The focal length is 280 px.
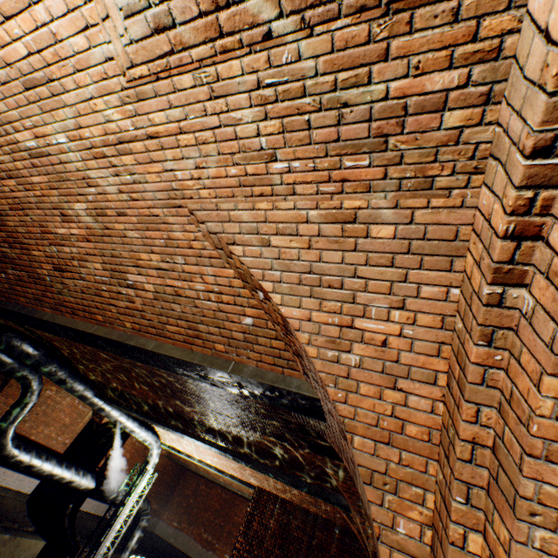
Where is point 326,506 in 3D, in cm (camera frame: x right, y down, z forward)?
(157, 751, 920)

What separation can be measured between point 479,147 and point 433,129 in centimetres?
22

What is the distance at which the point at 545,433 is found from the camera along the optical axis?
0.96 m

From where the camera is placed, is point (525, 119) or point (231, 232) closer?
point (525, 119)

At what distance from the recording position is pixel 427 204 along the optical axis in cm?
151

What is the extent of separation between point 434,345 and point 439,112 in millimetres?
1305

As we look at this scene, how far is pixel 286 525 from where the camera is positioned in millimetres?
9688

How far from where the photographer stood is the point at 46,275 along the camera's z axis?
4145 mm

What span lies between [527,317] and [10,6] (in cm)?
308

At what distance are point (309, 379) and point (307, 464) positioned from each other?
4.51 m

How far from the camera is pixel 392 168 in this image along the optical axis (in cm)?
148

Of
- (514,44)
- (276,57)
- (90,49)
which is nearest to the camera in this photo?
(514,44)

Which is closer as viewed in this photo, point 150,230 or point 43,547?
point 150,230

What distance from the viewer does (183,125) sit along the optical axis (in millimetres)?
1778

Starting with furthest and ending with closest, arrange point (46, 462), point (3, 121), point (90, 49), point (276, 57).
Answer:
1. point (46, 462)
2. point (3, 121)
3. point (90, 49)
4. point (276, 57)

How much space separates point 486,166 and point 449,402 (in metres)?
1.24

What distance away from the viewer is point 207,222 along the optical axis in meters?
2.22

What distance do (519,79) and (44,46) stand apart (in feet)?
8.27

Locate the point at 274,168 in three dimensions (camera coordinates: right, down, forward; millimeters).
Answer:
(-30, -688, 1741)

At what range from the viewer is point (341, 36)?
1195 millimetres

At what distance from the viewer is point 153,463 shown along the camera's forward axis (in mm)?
12305

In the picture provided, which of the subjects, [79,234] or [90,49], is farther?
[79,234]

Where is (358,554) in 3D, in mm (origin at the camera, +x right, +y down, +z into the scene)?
(2511, 8658, 8781)
